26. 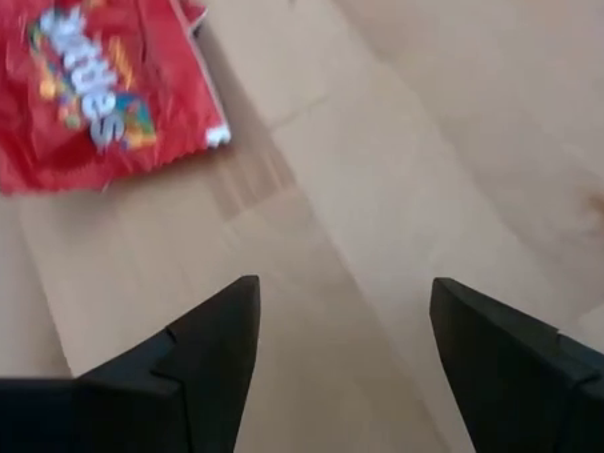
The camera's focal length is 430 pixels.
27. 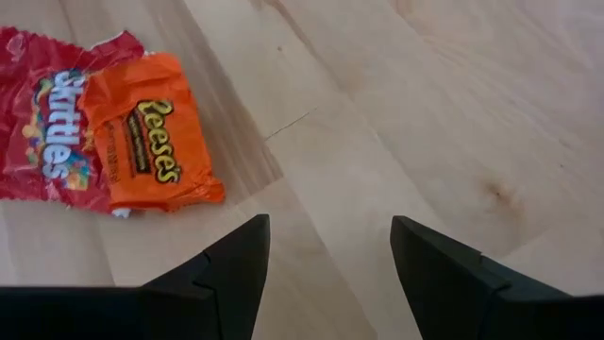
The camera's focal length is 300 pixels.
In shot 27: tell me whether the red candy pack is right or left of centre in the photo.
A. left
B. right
A
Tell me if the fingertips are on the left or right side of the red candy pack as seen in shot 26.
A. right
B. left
A
